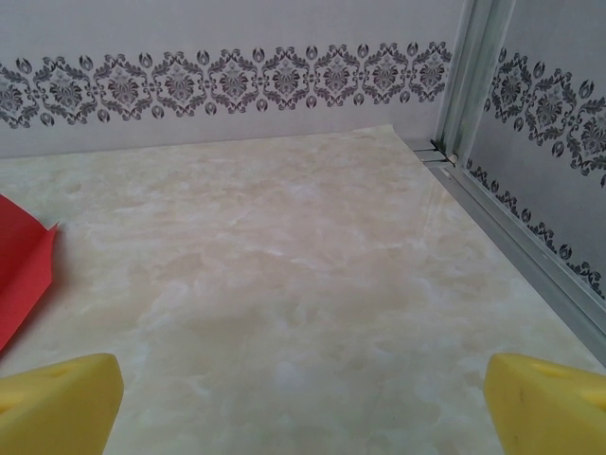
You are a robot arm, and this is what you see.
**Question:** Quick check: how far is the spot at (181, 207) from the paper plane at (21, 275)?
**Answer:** 12.9 cm

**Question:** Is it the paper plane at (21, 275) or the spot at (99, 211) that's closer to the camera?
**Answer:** the paper plane at (21, 275)

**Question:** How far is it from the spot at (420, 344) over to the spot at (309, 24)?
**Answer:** 32.1 cm

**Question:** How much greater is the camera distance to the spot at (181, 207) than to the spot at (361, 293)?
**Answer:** 7.3 cm

